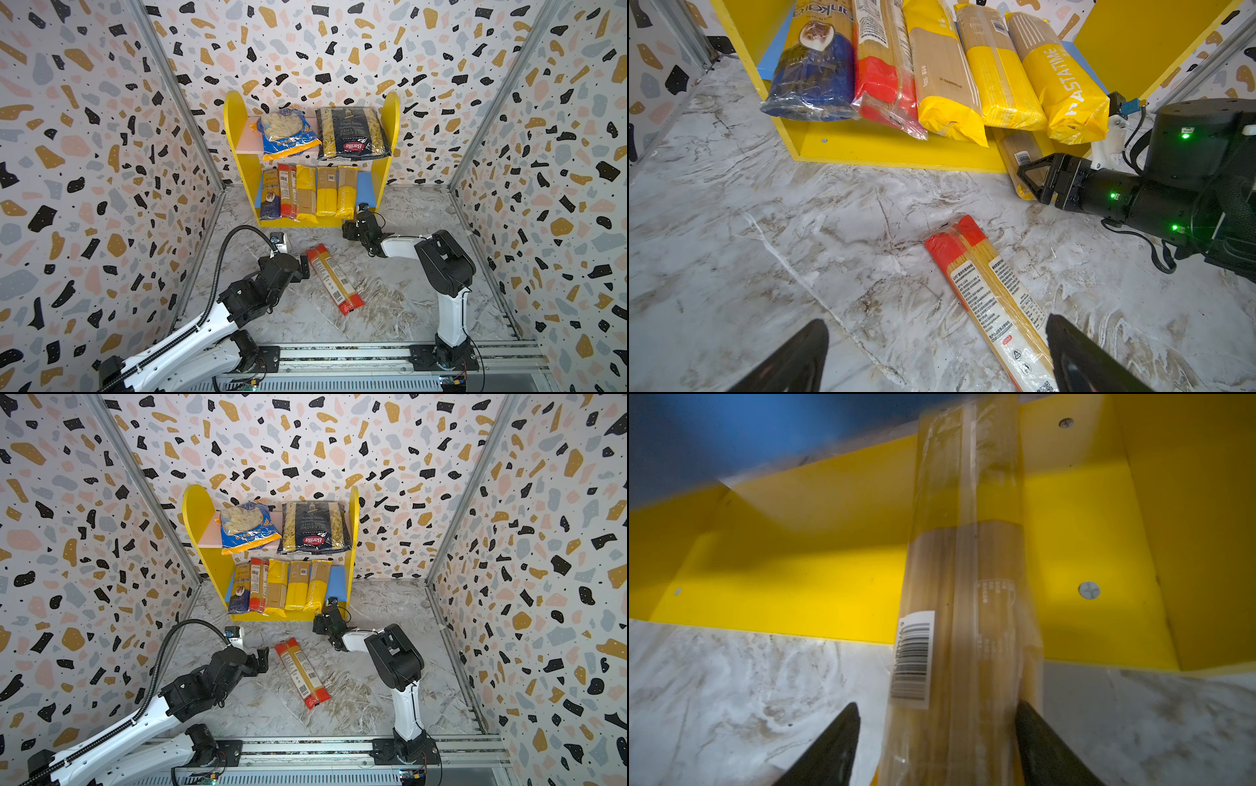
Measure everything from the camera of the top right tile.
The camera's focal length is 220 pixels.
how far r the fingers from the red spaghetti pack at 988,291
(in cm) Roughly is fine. 20
